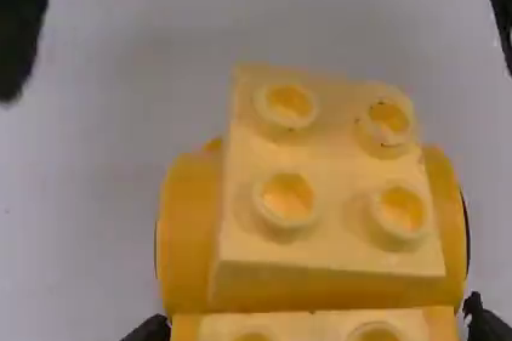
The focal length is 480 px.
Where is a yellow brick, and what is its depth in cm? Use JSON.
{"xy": [328, 220], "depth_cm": 6.4}
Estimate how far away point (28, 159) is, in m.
0.13
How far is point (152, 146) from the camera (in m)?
0.13
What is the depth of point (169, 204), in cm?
7.9
